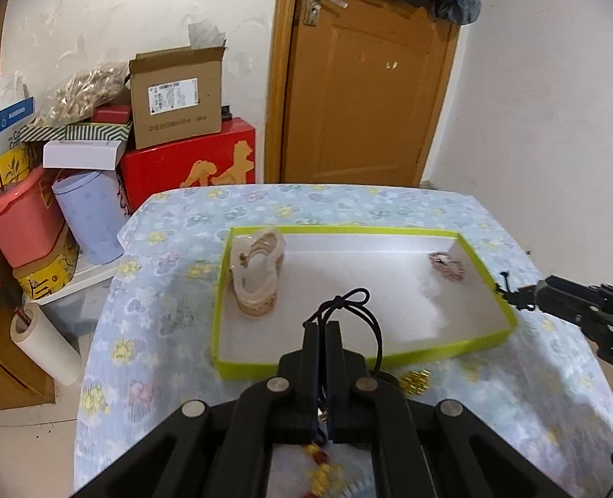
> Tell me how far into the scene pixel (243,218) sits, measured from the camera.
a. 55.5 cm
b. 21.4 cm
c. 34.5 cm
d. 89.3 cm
c. 34.5 cm
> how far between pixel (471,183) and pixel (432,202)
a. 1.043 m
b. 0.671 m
a. 1.043 m
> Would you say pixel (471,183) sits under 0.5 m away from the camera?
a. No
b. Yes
a. No
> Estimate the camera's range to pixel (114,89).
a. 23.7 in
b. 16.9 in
b. 16.9 in
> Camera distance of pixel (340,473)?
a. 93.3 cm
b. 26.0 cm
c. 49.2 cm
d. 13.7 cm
d. 13.7 cm
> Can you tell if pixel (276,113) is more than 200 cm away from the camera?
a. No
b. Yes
a. No
